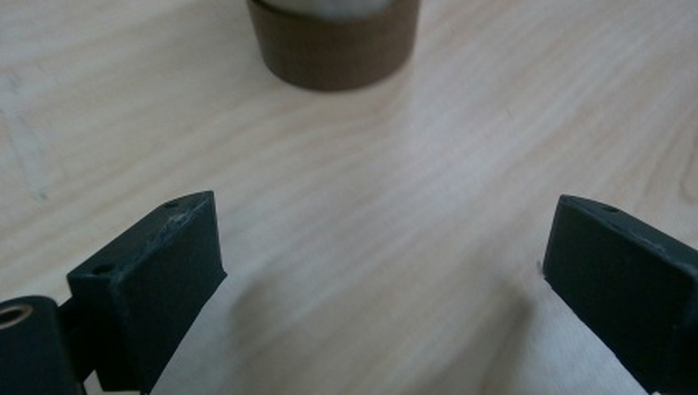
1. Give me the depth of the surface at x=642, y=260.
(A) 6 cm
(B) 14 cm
(A)
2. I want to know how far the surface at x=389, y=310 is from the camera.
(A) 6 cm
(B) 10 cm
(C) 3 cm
(B)
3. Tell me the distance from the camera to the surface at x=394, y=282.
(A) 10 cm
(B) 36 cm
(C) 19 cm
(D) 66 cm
(A)
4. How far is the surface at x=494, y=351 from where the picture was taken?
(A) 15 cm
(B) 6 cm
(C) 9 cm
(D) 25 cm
(C)
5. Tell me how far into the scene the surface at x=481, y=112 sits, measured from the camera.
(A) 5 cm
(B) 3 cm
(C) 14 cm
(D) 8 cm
(C)
